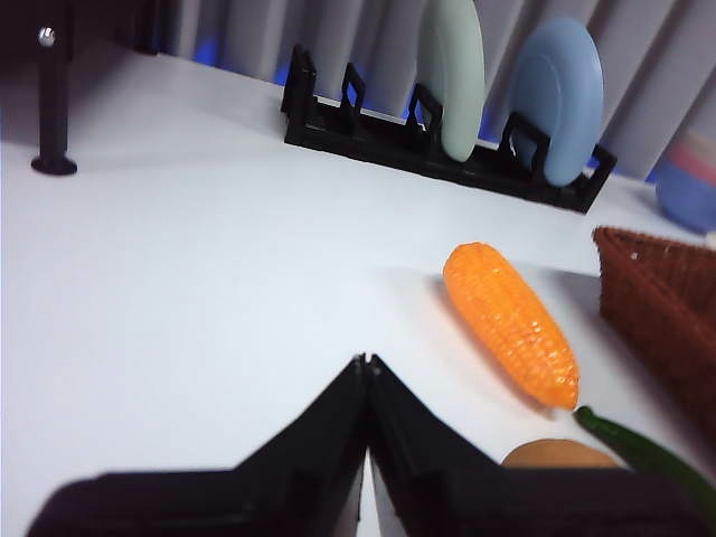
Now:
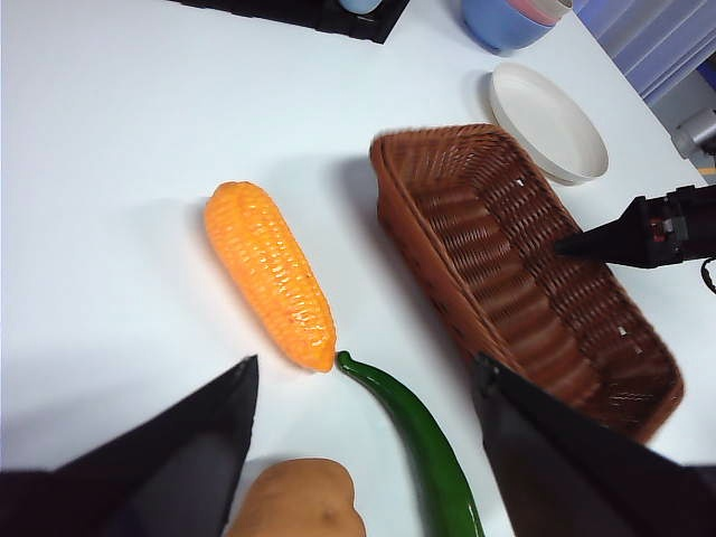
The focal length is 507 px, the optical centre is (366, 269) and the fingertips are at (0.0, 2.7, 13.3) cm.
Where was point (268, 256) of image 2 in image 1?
[505, 287]
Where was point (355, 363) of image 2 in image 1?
[596, 419]
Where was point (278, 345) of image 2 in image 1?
[513, 378]
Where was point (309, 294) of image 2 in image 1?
[546, 323]
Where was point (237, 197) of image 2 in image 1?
[474, 248]
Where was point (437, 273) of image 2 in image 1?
[677, 335]
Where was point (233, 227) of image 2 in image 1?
[471, 267]
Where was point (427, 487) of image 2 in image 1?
out of view
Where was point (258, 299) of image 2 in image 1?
[495, 326]
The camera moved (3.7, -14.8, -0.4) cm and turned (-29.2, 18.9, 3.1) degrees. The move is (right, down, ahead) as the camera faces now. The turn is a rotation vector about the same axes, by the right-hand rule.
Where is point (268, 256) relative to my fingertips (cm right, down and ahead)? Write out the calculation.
In image 1: (505, 287)
Lens distortion: small
Corrected for the turn = (505, 287) rotated by (29.2, -18.9, -3.1) degrees = (330, 7)
Shift in y = 7 - 256 = -249 px
Pixels from centre = 7 - 269 = -262 px
Depth = (focal length * move down - pixels from centre * move ahead) / shift = (507 * (-14.8) - (-262) * (-0.4)) / (-249) = (-7503.6 - 104.8) / (-249) = -7608.4 / (-249) = 30.6 cm
Right of the camera = (x - centre x) * depth / focal length = (268 - 366) * 30.6 / 507 = -5.9 cm
Down from the camera = (y - centre y) * depth / focal length = (256 - 269) * 30.6 / 507 = -0.8 cm
From the fingertips = (right, down, depth) - fingertips = (-5.9, -0.8, 30.6) - (0.0, 2.7, 13.3) = (-5.9, -3.5, 17.3) cm
Between the fingers? no
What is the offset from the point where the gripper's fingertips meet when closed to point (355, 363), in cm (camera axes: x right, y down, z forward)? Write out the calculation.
In image 1: (596, 419)
Lens distortion: small
Corrected for the turn = (596, 419) rotated by (29.2, -18.9, -3.1) degrees = (411, 144)
Shift in y = 144 - 363 = -219 px
Pixels from centre = 144 - 269 = -125 px
Depth = (focal length * move down - pixels from centre * move ahead) / shift = (507 * (-14.8) - (-125) * (-0.4)) / (-219) = (-7503.6 - 50) / (-219) = -7553.6 / (-219) = 34.5 cm
Right of the camera = (x - centre x) * depth / focal length = (355 - 366) * 34.5 / 507 = -0.7 cm
Down from the camera = (y - centre y) * depth / focal length = (363 - 269) * 34.5 / 507 = 6.4 cm
From the fingertips = (right, down, depth) - fingertips = (-0.7, 6.4, 34.5) - (0.0, 2.7, 13.3) = (-0.7, 3.7, 21.2) cm
Between the fingers? no
